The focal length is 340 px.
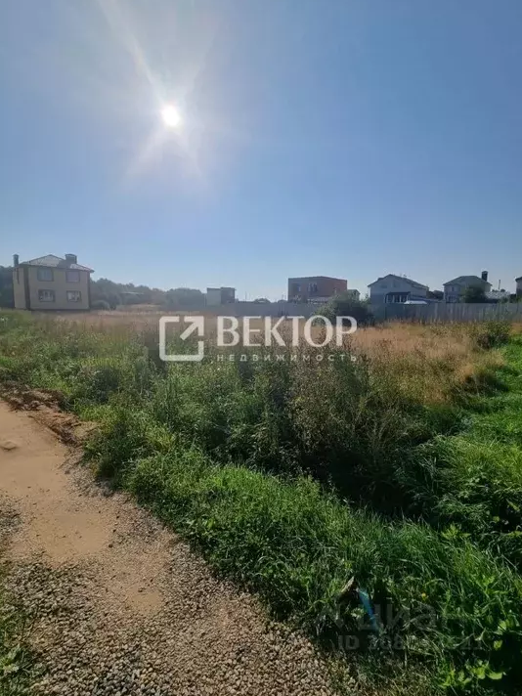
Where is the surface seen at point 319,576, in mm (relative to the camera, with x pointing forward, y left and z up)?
(2121, -356, -1401)

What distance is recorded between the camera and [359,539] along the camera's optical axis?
2353 mm

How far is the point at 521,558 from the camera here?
235 cm

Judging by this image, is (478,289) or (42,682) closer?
(42,682)

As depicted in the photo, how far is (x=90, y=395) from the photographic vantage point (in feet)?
19.4

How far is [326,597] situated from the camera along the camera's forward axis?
197 centimetres

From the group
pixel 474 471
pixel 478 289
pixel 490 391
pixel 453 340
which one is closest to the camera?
pixel 474 471

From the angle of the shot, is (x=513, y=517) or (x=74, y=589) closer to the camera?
(x=74, y=589)

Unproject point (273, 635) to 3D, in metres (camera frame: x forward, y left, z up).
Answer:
(1.87, -0.06, -1.55)

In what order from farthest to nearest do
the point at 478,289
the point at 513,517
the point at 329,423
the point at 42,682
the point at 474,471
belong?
the point at 478,289 → the point at 329,423 → the point at 474,471 → the point at 513,517 → the point at 42,682

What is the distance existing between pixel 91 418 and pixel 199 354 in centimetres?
289

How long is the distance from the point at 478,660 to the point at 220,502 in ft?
5.98

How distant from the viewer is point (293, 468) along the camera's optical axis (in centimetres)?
363

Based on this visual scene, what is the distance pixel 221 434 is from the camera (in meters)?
4.26

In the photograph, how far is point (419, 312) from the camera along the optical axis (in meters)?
20.6

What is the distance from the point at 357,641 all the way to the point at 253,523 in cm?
97

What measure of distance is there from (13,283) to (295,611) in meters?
37.4

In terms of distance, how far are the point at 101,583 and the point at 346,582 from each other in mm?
1546

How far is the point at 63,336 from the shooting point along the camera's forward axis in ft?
33.5

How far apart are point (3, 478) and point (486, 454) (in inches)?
191

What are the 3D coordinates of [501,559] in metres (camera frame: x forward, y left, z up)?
(2.32, -1.61, -1.42)

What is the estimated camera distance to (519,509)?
2.62m
